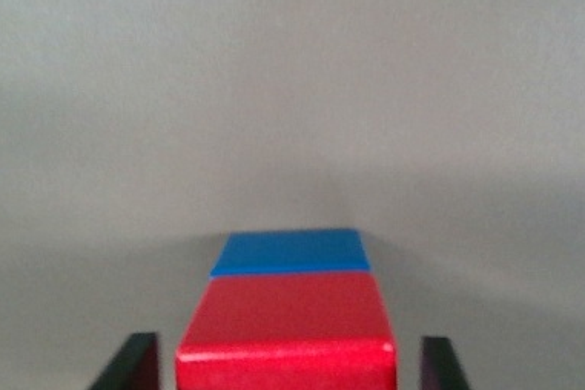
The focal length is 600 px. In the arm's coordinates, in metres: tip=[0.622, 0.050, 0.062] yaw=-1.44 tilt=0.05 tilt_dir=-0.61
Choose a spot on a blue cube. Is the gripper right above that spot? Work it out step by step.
Blue cube: at (292, 254)
Going straight down, the gripper lands at: (294, 363)
Offset right in the image ≈ -0.002 m
Offset up in the image ≈ 0.022 m
Image right, in the arm's axes = (cos(yaw), sin(yaw)) = (cos(-1.44), sin(-1.44)) = (0.130, -0.991)
Image up, in the arm's axes = (-sin(yaw), cos(yaw)) = (0.991, 0.130)
Move = offset right · image right + offset up · image up = -0.002 · (0.130, -0.991) + 0.022 · (0.991, 0.130) = (0.022, 0.005) m
Target = tip + move = (0.622, 0.050) + (0.022, 0.005) = (0.644, 0.055) m
Distance to move = √(0.022² + 0.005²) = 0.023 m
Lined up (within 0.02 m)? 0.023 ≥ 0.02, so no
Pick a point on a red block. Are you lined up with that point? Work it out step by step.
Red block: at (286, 383)
Going straight down, the gripper lands at: (294, 363)
Offset right in the image ≈ -0.002 m
Offset up in the image ≈ 0.011 m, ignoring height (the point only appears below the landing spot because of the viewpoint)
Image right, in the arm's axes = (cos(yaw), sin(yaw)) = (cos(-1.44), sin(-1.44)) = (0.130, -0.991)
Image up, in the arm's axes = (-sin(yaw), cos(yaw)) = (0.991, 0.130)
Move = offset right · image right + offset up · image up = -0.002 · (0.130, -0.991) + 0.011 · (0.991, 0.130) = (0.011, 0.003) m
Target = tip + move = (0.622, 0.050) + (0.011, 0.003) = (0.633, 0.053) m
Distance to move = √(0.011² + 0.003²) = 0.011 m
Lined up (within 0.02 m)? 0.011 < 0.02, so yes
